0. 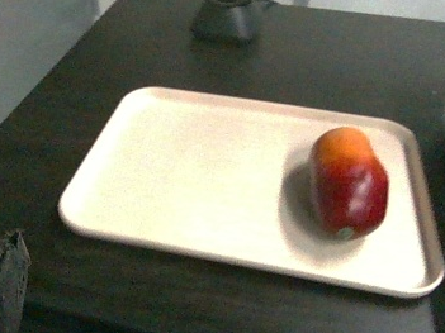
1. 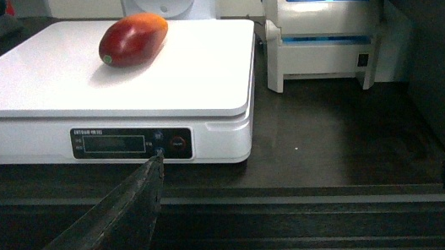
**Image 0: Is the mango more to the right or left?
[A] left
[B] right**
[B] right

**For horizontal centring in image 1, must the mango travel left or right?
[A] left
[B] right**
[B] right

